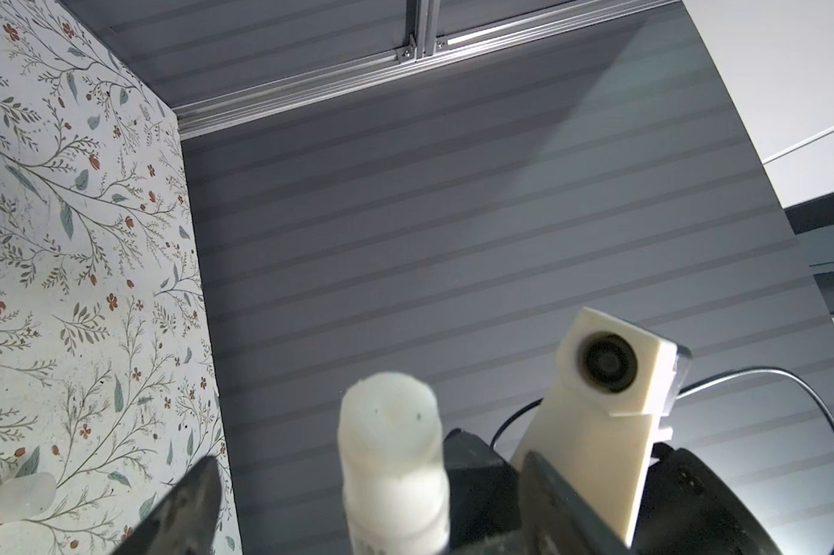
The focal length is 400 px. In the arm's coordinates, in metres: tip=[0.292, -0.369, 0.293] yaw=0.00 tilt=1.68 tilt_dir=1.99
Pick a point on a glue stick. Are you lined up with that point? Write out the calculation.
Glue stick: pixel (392, 478)
Going straight down, the gripper lands at: (366, 480)
Gap right in the picture ≈ -0.006 m (measured parallel to the ground, though from here the point appears right of the landing spot)
Gap up in the picture ≈ -0.013 m
Picture right, in the arm's axes = (cos(yaw), sin(yaw)) = (cos(0.00), sin(0.00)) = (1.000, 0.000)
Picture up, in the arm's axes = (-sin(yaw), cos(yaw)) = (0.000, 1.000)
Move = gap right × picture right + gap up × picture up = -0.006 × (1.000, 0.000) + (-0.013) × (0.000, 1.000) = (-0.006, -0.013) m
Target = tip + move = (0.292, -0.369) + (-0.006, -0.013) = (0.286, -0.382) m
Distance to move = √((-0.006)² + (-0.013)²) = 0.014 m
Lined up (within 0.02 m)? 0.014 < 0.02, so yes
